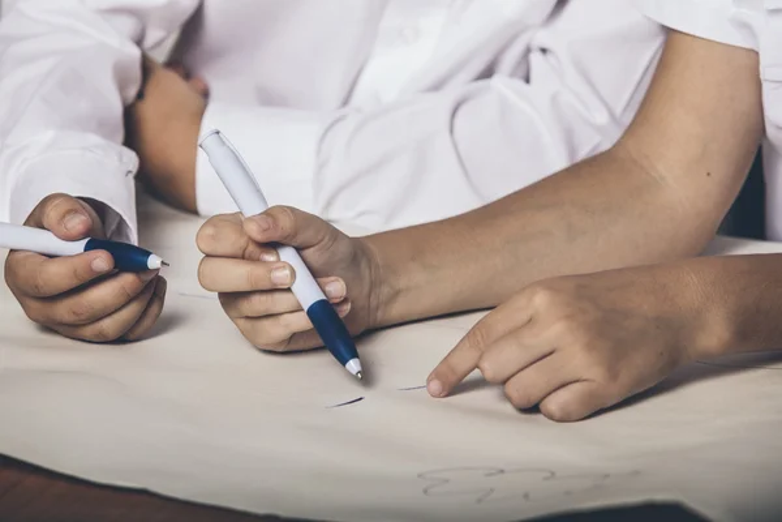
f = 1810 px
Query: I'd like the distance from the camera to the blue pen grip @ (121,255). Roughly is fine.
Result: 832 millimeters.
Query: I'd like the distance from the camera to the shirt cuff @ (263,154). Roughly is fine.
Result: 1028 millimeters.
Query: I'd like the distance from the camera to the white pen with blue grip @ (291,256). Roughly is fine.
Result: 824 millimeters.
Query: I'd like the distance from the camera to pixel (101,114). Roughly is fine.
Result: 1017 millimeters.
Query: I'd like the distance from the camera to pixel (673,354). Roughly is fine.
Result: 802 millimeters.
